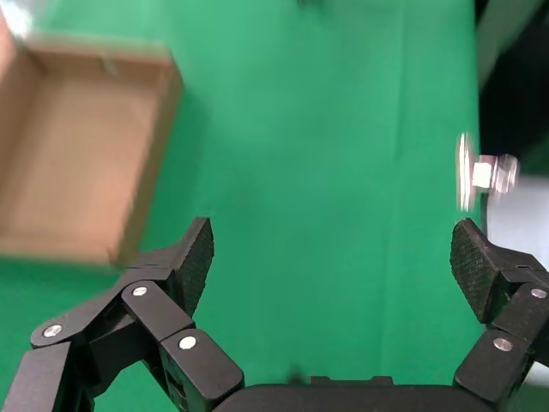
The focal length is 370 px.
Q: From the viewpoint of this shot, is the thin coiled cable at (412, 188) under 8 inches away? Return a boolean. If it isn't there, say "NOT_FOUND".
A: NOT_FOUND
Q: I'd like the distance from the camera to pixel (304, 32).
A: 19.3 inches or so.
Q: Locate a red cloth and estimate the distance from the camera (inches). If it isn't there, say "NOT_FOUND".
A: NOT_FOUND
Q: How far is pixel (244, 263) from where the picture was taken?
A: Somewhere near 15.8 inches.
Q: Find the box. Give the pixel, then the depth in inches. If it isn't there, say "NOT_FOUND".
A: (56, 171), 17.4 inches
